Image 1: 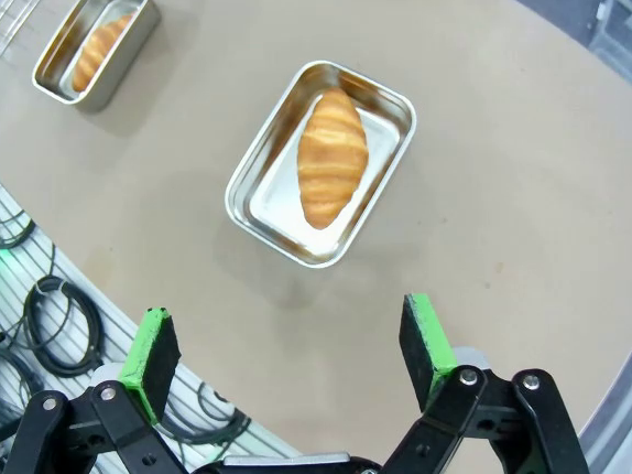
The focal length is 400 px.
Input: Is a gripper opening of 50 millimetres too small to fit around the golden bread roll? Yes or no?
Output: Yes
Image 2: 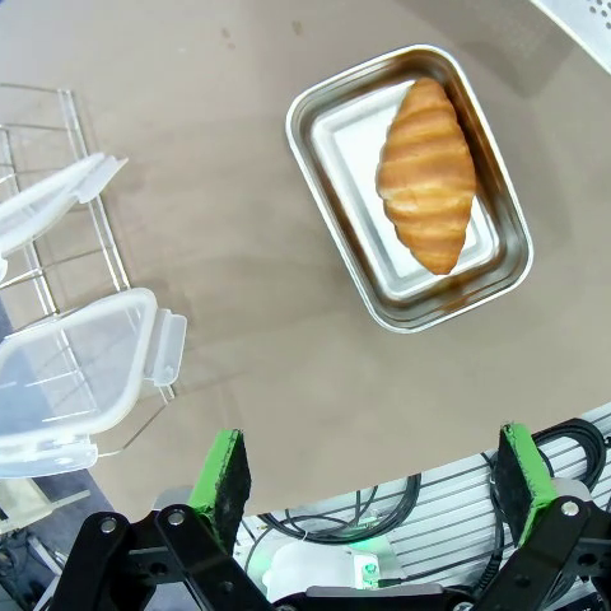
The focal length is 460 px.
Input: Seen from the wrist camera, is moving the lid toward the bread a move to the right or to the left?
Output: right
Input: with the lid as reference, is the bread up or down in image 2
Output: up
